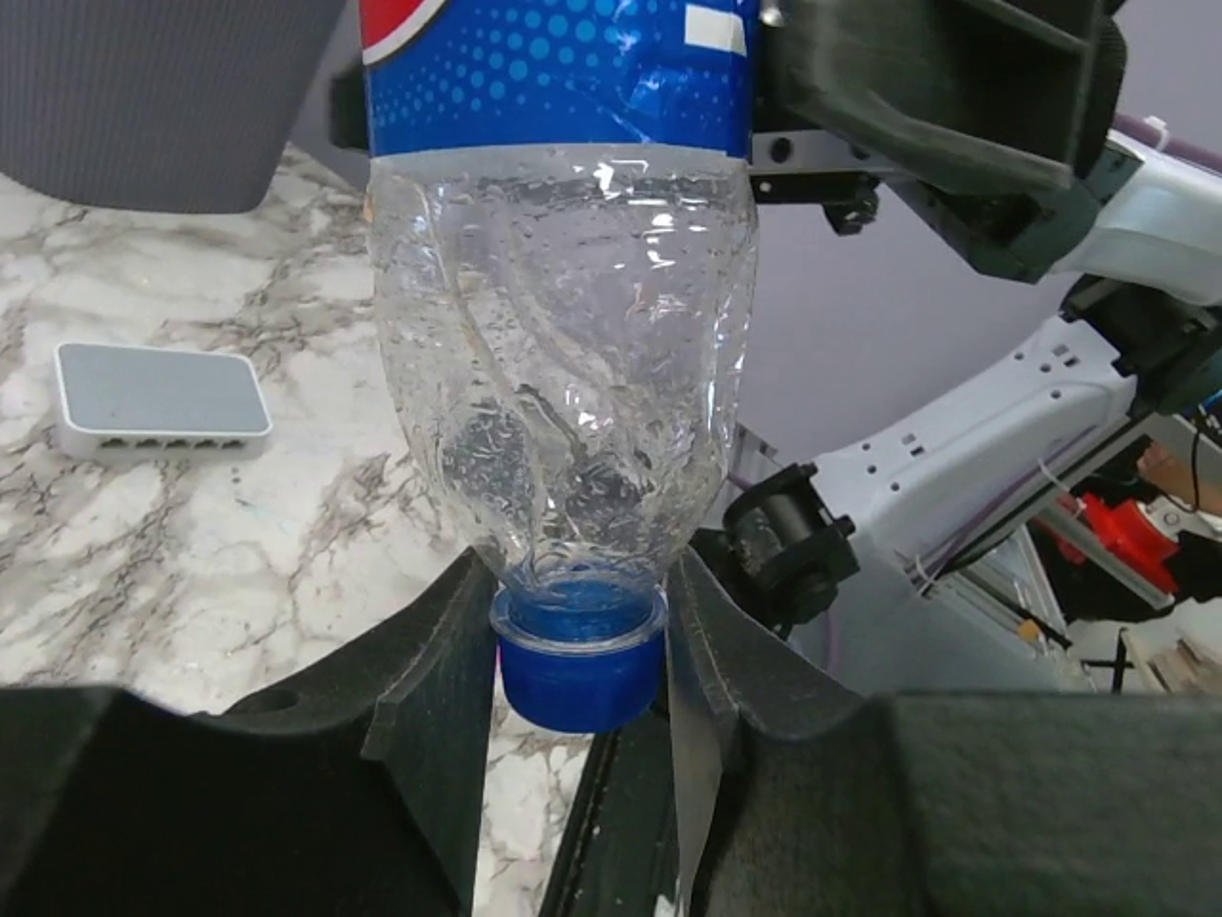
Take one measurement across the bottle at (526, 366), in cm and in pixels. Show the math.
Physical size ≈ 5.0 cm
Endpoints: (384, 366), (741, 366)
Size in pixels = 741 − 384 = 357 px
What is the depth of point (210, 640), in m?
0.367
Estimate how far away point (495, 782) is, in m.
0.401
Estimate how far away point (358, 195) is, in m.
0.728
